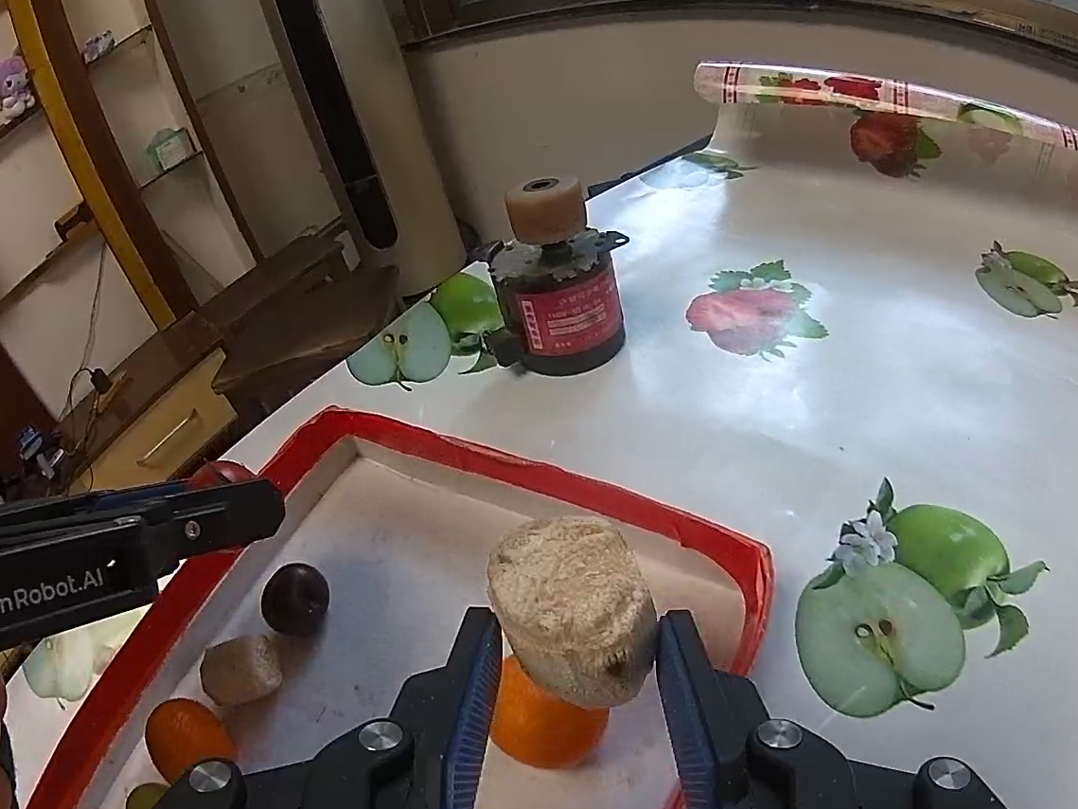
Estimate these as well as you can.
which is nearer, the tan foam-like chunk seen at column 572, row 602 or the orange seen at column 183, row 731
The tan foam-like chunk
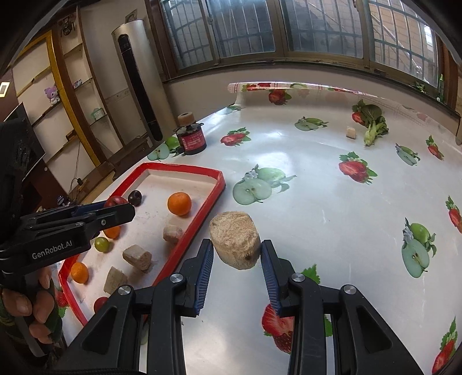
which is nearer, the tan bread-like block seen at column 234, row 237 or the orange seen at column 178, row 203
The tan bread-like block
